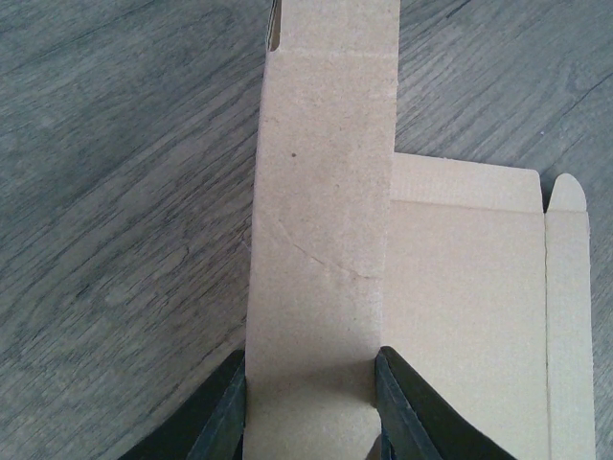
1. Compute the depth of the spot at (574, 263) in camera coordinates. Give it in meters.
0.251 meters
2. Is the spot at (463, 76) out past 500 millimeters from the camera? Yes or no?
no
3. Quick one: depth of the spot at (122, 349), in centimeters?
18.5 centimeters
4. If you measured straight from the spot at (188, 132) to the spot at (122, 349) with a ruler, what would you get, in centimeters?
11.6 centimeters
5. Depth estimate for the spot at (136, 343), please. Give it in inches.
7.3 inches
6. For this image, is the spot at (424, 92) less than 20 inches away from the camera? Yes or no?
yes
